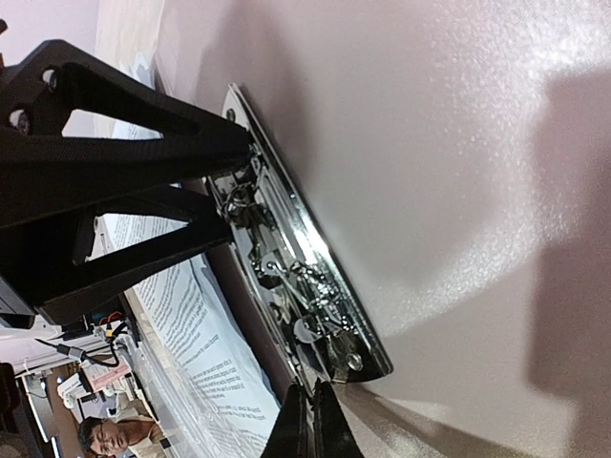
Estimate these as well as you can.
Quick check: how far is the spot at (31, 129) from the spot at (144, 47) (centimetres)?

14.5 cm

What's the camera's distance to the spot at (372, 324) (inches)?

3.0 in

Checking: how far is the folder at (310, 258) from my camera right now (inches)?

3.3 in

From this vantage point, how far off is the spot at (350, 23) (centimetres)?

6.3 cm

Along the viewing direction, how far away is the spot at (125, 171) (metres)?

0.066 m

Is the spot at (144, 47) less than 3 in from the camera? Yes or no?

No

